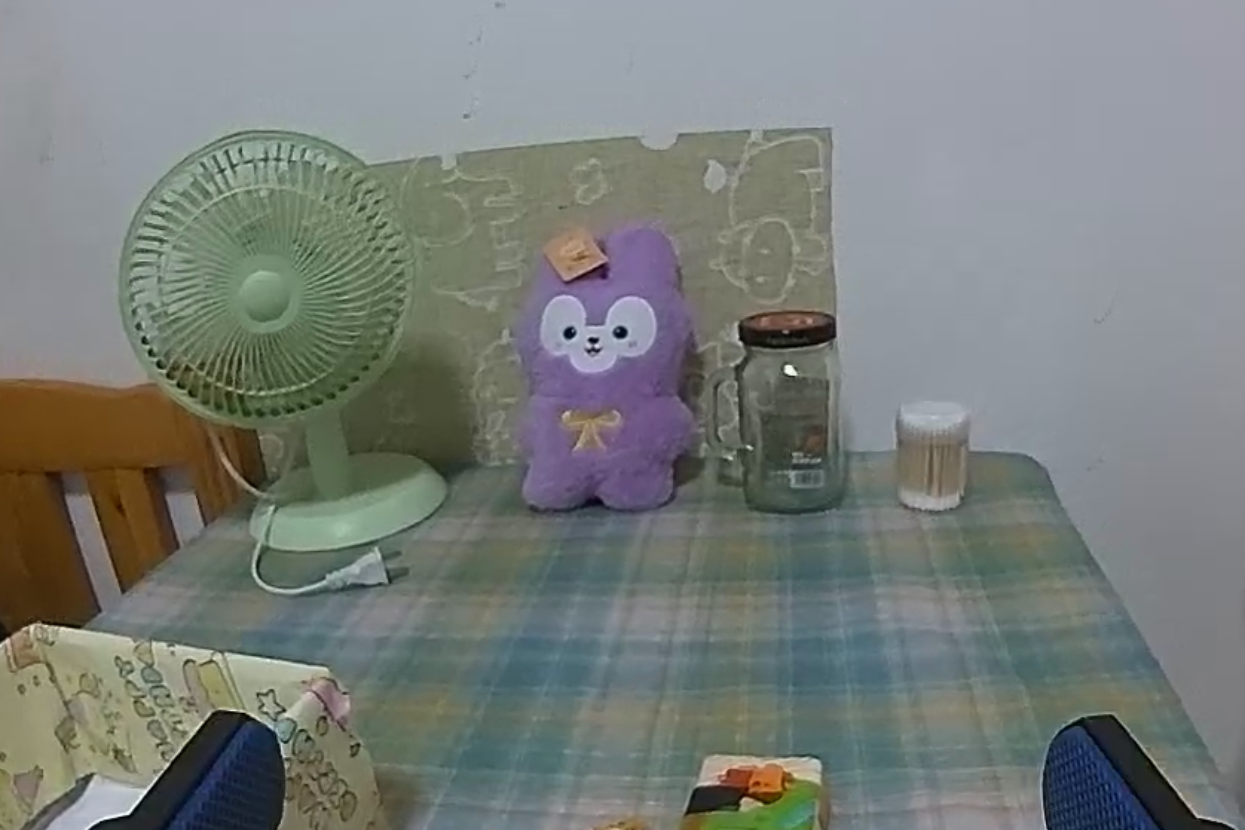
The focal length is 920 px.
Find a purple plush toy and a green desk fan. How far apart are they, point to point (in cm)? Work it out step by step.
Purple plush toy: pixel (608, 340), depth: about 69.0 cm
Green desk fan: pixel (269, 259), depth: about 56.9 cm
Gap across the image: about 22.9 cm
Depth gap = 69.0 - 56.9 = 12.1 cm
Straight-line distance = sqrt(gap across the image^2 + depth gap^2) = sqrt(22.9^2 + 12.1^2) = 25.9 cm
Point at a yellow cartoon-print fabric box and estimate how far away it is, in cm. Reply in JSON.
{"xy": [55, 708], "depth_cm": 37.3}
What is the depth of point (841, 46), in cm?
66.8
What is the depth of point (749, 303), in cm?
75.2
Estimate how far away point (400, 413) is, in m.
0.82
